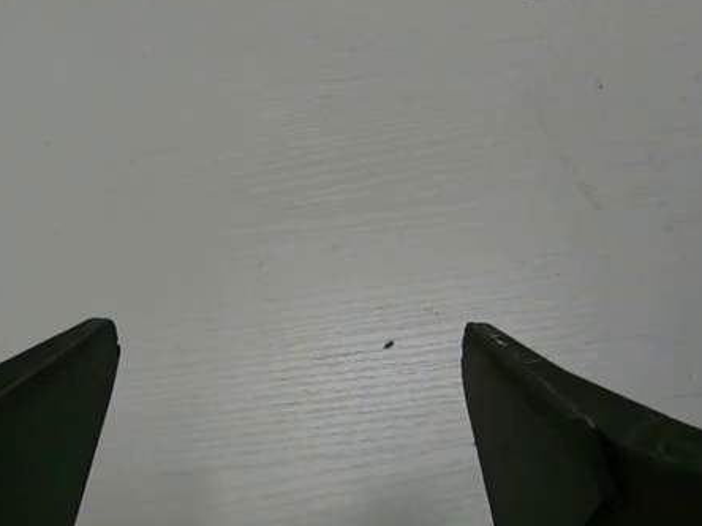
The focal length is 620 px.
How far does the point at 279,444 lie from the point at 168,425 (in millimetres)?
39

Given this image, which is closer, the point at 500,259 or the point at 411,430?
the point at 411,430

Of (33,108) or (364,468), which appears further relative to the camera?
(33,108)

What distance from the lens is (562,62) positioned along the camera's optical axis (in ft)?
0.94

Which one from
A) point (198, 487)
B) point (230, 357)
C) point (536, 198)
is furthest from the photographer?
point (536, 198)

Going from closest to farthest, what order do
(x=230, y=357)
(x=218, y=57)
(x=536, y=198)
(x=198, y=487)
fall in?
1. (x=198, y=487)
2. (x=230, y=357)
3. (x=536, y=198)
4. (x=218, y=57)

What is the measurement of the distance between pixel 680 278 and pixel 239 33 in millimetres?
218

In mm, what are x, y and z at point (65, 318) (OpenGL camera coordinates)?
(-108, -21, -227)

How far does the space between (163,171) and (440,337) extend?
133 mm

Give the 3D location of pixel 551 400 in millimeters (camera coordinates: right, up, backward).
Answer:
(31, -21, -97)

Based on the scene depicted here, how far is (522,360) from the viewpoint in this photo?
4.59 inches

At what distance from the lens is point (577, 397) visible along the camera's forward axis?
0.10 meters

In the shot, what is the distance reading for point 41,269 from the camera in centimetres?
23.6

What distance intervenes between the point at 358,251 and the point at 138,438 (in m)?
0.10

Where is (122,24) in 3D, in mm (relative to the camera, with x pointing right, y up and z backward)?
(-112, 117, -297)

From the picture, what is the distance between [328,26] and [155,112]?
0.304ft

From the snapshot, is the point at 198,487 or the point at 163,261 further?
the point at 163,261

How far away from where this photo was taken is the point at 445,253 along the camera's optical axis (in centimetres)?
24.2

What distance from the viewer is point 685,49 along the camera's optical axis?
0.29 metres

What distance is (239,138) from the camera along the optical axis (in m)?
0.27

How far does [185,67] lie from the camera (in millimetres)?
285

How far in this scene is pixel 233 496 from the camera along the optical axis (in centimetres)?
20.0

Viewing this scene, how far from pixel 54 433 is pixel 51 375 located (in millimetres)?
11
